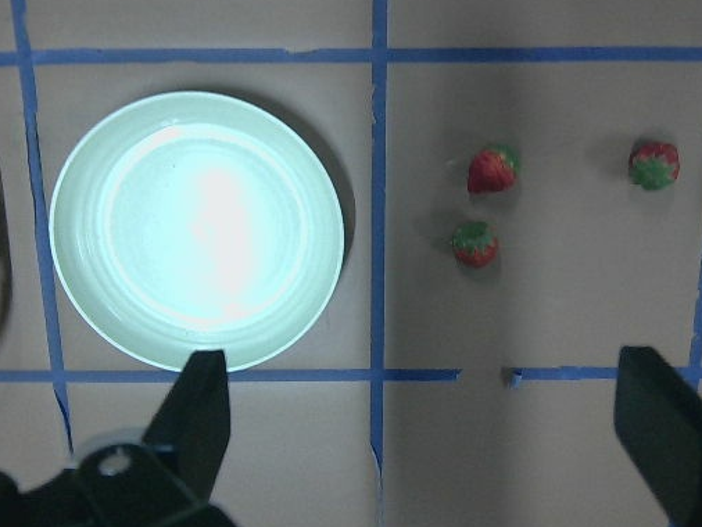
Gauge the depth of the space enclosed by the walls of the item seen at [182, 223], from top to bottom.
around 0.6 inches
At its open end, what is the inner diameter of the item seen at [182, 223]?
around 7.3 inches
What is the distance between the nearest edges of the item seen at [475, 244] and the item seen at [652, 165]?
around 3.8 inches
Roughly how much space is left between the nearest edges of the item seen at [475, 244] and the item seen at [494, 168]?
around 0.9 inches
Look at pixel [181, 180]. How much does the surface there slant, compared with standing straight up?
around 89°
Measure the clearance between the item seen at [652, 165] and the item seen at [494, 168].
around 2.9 inches
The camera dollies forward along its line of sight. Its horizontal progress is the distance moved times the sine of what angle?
around 18°
